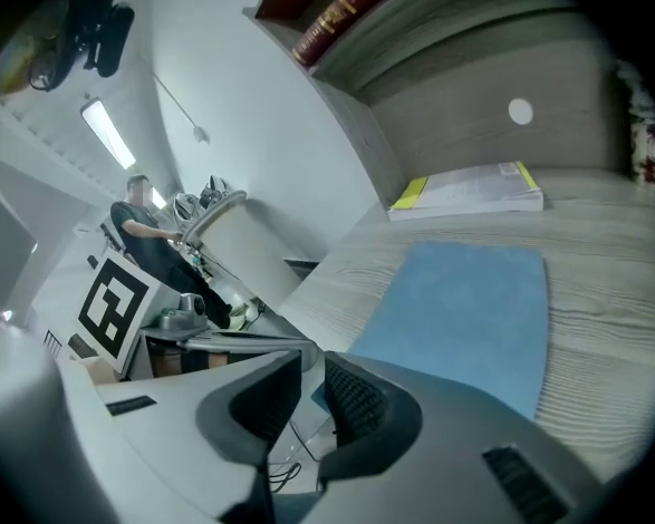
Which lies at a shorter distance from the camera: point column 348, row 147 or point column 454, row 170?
Comparing point column 348, row 147 with point column 454, row 170, the nearer to the camera is point column 454, row 170.
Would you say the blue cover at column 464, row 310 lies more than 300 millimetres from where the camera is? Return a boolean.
False
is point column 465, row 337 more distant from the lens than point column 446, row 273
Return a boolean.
False
